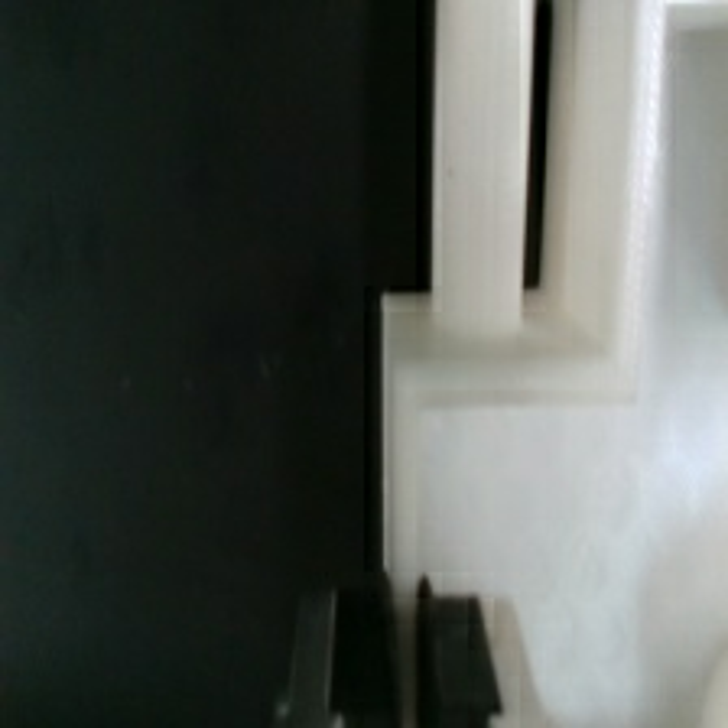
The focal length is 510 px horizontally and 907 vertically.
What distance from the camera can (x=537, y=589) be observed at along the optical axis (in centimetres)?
11.8

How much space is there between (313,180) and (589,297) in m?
0.061

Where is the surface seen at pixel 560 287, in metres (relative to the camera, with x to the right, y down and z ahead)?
(0.042, -0.009, 0.113)

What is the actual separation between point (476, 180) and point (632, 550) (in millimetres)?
61

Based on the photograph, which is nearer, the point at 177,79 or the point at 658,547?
the point at 177,79

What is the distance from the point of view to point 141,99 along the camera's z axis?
0.095 metres

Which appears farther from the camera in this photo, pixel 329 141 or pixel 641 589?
pixel 641 589

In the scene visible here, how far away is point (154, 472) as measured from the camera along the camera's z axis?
0.347 feet

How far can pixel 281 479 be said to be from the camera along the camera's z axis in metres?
0.106

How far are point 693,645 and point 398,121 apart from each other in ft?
0.321

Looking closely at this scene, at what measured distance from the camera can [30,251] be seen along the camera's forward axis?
99mm

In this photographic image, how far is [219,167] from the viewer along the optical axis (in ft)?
0.318

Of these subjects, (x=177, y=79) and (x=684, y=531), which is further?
(x=684, y=531)

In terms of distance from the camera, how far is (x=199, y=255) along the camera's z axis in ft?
0.326

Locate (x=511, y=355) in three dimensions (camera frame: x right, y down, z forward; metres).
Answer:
(0.030, 0.000, 0.108)

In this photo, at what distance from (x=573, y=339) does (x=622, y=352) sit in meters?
0.010

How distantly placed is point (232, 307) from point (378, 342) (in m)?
0.030

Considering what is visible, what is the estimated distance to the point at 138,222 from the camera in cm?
9.8

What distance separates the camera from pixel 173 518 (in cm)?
10.7

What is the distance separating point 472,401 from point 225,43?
63 mm

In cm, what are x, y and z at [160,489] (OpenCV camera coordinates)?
(-4.3, 1.5, 10.6)
